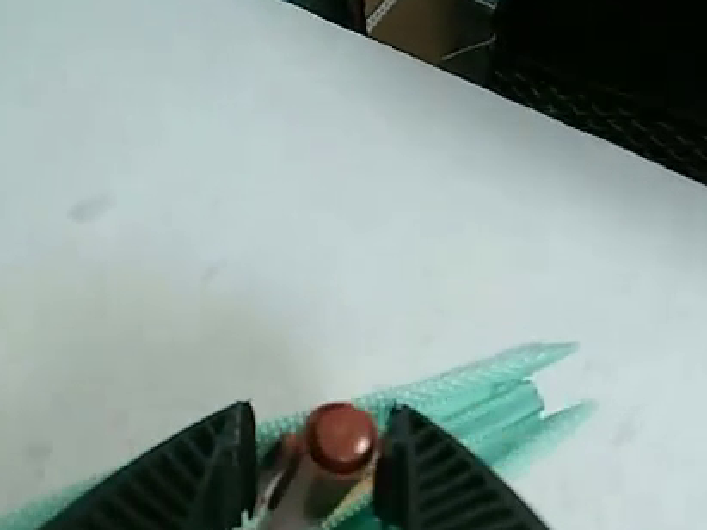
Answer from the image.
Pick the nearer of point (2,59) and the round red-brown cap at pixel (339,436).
The round red-brown cap at pixel (339,436)
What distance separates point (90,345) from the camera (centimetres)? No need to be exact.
38 cm
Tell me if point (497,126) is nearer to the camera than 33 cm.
No
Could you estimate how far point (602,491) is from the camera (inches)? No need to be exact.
14 in
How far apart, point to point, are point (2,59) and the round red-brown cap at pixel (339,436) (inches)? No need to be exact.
18 in
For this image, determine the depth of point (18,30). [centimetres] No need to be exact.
52 cm
